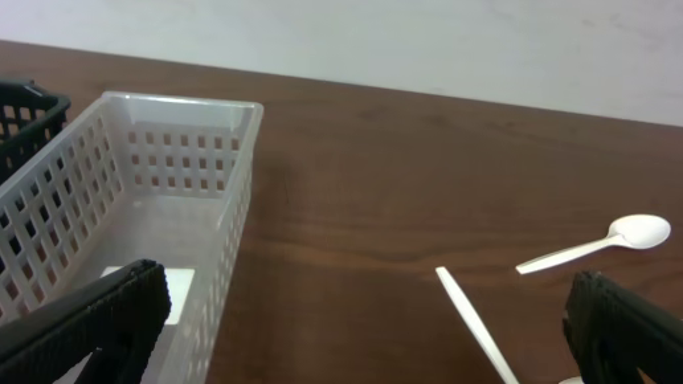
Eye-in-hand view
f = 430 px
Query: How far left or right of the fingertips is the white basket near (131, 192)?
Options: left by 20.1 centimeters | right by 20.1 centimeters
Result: left by 20.1 centimeters
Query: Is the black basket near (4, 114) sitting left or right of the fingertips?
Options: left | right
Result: left
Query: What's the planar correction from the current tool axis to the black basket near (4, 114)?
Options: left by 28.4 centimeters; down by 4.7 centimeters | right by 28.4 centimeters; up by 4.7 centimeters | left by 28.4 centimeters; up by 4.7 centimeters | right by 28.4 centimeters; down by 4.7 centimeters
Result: left by 28.4 centimeters; down by 4.7 centimeters
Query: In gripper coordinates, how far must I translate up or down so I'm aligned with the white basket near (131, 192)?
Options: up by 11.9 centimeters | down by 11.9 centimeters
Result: down by 11.9 centimeters
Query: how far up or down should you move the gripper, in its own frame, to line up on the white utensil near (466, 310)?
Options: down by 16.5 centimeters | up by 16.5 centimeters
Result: down by 16.5 centimeters
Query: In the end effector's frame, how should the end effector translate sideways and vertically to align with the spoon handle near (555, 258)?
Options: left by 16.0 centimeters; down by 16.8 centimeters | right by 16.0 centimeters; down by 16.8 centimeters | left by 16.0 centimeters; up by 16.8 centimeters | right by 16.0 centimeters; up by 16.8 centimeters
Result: right by 16.0 centimeters; down by 16.8 centimeters
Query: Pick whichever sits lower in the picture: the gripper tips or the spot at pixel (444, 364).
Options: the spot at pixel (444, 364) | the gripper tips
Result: the spot at pixel (444, 364)
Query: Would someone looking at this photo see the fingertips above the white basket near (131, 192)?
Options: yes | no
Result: no
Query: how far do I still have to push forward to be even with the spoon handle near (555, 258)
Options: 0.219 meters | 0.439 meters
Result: 0.219 meters
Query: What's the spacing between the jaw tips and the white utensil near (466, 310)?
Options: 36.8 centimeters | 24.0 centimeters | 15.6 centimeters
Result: 24.0 centimeters
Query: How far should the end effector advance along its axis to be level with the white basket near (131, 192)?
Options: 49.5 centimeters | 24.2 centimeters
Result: 24.2 centimeters
